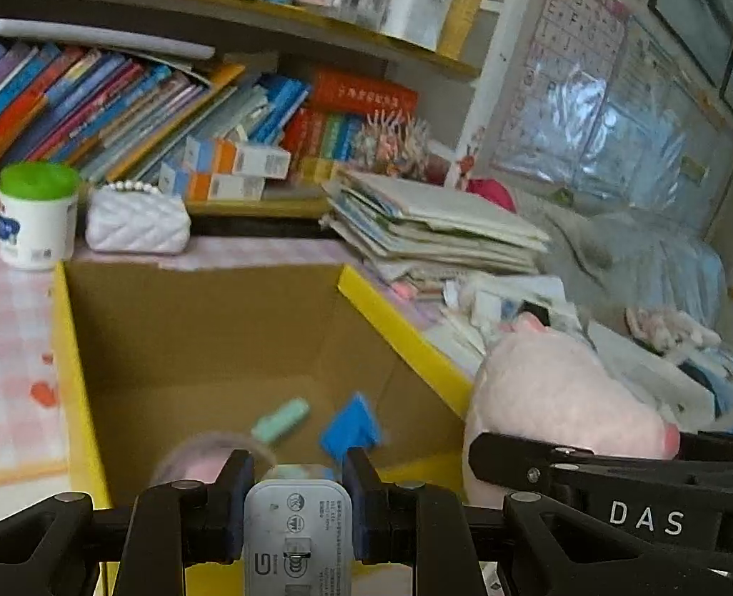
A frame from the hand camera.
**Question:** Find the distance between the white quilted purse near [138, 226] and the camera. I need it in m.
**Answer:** 0.592 meters.

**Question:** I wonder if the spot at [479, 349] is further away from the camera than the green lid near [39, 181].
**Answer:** Yes.

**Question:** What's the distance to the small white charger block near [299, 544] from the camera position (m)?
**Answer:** About 0.106 meters from the camera.

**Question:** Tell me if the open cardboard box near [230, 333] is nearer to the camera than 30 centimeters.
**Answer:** No.

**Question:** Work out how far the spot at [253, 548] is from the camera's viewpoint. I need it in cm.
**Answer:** Around 10.5 centimeters.

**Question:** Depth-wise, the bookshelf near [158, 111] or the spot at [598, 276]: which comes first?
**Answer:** The bookshelf near [158, 111], it seems.

